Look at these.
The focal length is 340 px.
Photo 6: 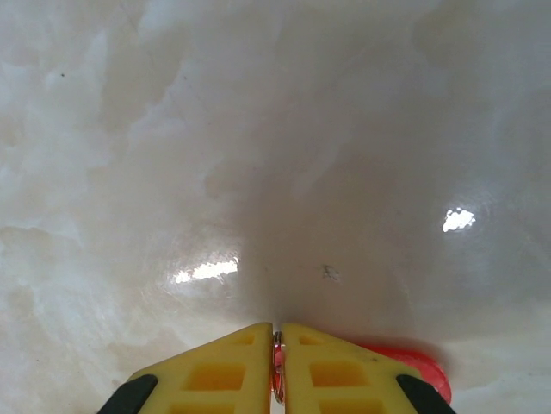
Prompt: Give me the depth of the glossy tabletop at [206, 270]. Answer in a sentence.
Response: Its depth is about 9.4 cm.

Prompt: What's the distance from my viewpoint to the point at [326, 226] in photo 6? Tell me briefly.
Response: Depth: 8.2 cm.

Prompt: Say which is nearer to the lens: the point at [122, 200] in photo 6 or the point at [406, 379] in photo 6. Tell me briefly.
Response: Should be the point at [406, 379] in photo 6.

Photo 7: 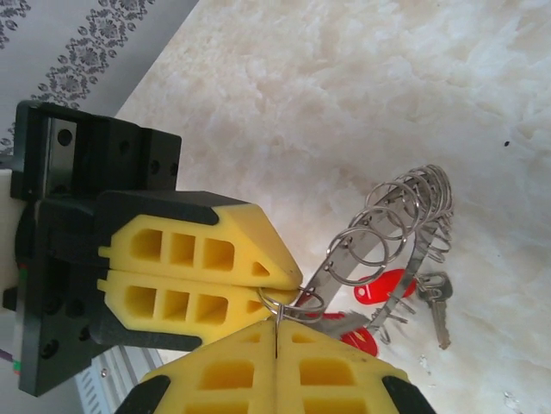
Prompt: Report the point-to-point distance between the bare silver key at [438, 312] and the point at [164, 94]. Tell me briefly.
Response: About 49.9 cm, straight-line.

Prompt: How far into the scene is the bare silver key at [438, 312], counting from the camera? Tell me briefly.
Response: Maybe 24.1 cm.

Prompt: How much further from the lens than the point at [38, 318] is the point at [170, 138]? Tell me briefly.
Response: Something like 5.0 cm.

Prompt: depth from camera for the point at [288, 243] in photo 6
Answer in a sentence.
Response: That's 8.5 cm.

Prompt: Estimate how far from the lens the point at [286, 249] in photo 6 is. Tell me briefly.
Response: About 8.6 cm from the camera.

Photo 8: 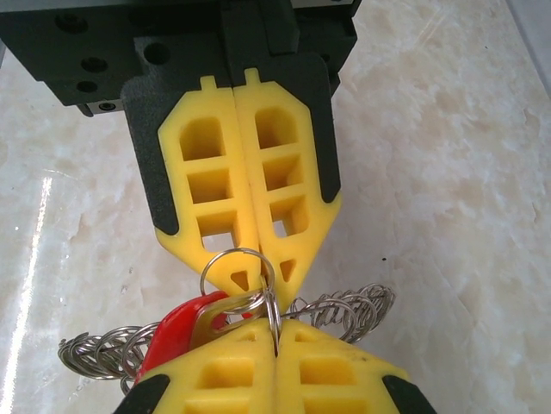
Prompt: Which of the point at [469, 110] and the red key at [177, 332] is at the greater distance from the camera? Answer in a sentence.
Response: The point at [469, 110] is deeper.

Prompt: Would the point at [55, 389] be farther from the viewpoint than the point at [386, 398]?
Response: Yes.

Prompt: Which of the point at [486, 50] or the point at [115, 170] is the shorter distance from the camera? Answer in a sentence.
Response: It looks like the point at [115, 170] is nearer.

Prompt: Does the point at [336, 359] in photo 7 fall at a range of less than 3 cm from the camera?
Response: No.

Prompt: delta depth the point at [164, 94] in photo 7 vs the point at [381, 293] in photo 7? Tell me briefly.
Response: About 28.4 cm further away.

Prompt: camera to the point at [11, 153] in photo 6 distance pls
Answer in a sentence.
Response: It's 8.9 cm away.

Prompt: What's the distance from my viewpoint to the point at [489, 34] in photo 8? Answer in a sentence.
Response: The depth is 53.5 cm.

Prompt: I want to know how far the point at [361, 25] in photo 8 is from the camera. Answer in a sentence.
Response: It's roughly 46.2 cm from the lens.

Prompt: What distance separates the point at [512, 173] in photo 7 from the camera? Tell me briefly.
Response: Close to 24.6 cm.

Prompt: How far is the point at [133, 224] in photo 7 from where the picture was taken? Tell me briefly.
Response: Approximately 10.8 cm.

